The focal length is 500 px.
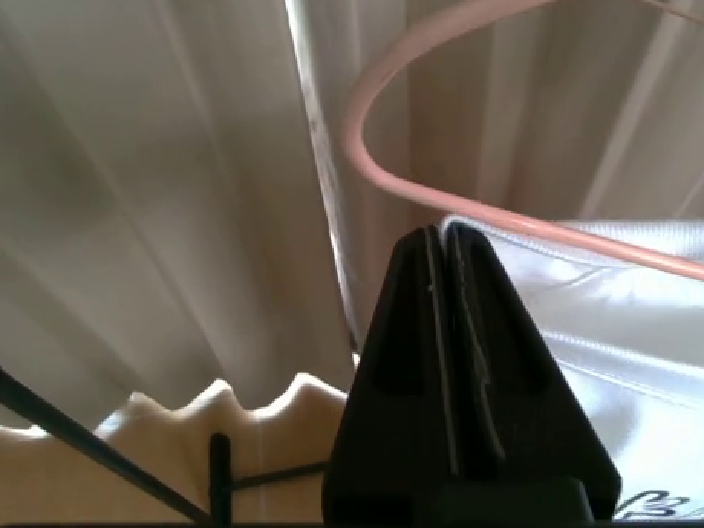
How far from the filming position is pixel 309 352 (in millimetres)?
1118

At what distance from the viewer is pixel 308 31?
539 mm

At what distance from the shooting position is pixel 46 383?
3.351 feet

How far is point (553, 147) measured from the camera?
2.338ft

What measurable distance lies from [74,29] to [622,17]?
577 millimetres

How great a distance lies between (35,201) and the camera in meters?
0.672

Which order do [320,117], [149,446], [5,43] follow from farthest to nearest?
[149,446] → [320,117] → [5,43]

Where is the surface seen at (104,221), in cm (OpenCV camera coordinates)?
(-33.4, -5.9, 71.7)

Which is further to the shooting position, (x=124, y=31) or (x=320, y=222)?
(x=320, y=222)

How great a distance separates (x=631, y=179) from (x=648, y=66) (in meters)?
0.244

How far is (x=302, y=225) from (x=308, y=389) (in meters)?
0.586

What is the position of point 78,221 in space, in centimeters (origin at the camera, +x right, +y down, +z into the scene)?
(-36.4, -5.8, 71.0)

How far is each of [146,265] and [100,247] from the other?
7.1cm

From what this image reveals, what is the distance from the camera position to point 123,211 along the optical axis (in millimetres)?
706

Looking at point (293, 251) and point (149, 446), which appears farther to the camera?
point (149, 446)

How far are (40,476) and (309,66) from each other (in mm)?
1110

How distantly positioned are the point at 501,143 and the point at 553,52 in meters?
0.141

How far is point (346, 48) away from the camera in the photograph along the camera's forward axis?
0.554 m

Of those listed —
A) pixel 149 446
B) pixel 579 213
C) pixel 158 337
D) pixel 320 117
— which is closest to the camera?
pixel 320 117

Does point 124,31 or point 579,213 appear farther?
point 579,213

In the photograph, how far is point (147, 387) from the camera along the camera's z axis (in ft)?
3.678

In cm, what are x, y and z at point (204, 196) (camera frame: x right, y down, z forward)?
(-19.9, -9.2, 70.7)

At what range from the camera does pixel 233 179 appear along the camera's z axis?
694 mm
